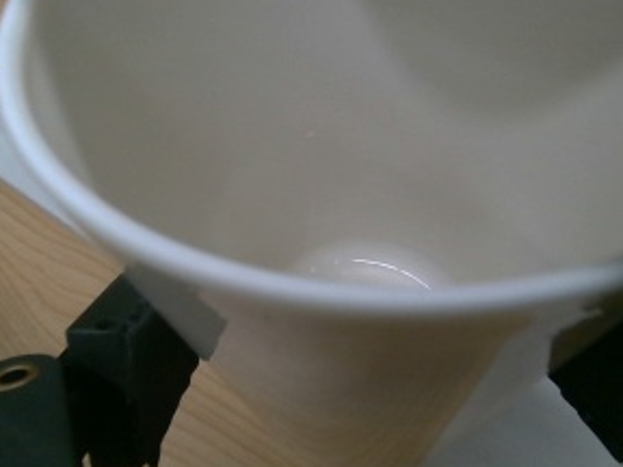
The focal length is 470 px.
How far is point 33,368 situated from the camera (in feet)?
0.216

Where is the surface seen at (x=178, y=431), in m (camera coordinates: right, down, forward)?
(-0.045, 0.066, 0.159)

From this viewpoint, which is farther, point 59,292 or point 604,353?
point 59,292

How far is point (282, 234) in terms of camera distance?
14.7 cm

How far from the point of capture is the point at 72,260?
199mm

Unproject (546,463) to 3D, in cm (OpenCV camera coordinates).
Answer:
(7.2, 7.1, 14.2)

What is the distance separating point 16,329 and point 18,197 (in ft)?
0.231

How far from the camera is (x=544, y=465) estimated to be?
142 millimetres

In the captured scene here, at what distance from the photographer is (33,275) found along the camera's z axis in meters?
0.195

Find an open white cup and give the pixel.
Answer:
(383,187)

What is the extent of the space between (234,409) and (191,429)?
1.5 centimetres

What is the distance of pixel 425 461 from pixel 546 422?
4.3cm

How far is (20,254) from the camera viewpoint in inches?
7.91

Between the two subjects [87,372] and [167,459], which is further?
[167,459]

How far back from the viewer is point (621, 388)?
71 mm

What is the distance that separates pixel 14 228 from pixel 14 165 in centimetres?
3.4

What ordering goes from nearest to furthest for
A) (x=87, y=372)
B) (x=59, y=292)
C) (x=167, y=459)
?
(x=87, y=372) → (x=167, y=459) → (x=59, y=292)

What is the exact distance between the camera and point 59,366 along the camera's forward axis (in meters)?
0.066
